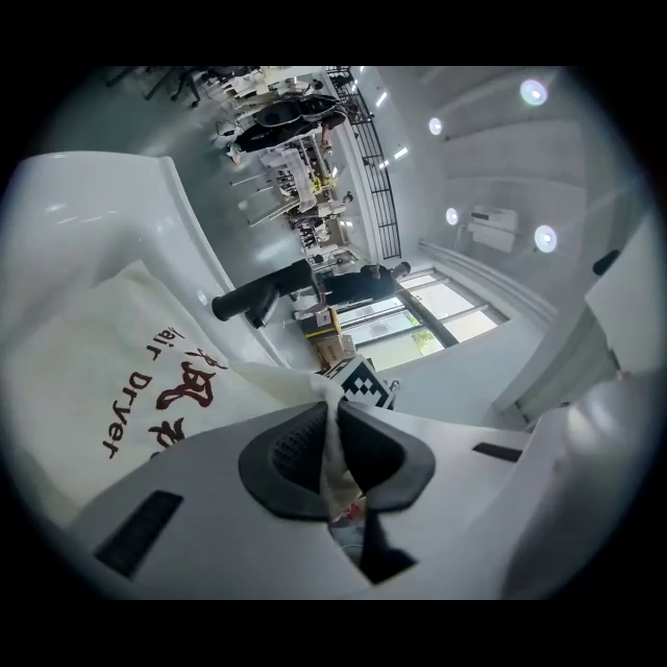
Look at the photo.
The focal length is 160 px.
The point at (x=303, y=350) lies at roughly two hundred twelve centimetres from the camera.
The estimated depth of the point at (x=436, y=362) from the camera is two hundred twenty-four centimetres.
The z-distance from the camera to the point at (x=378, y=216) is four hundred seventy-one centimetres.
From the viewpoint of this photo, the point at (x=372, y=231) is four hundred eighty-four centimetres away.
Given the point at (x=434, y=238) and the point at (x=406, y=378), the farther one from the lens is the point at (x=434, y=238).
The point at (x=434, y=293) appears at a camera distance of four hundred six centimetres.
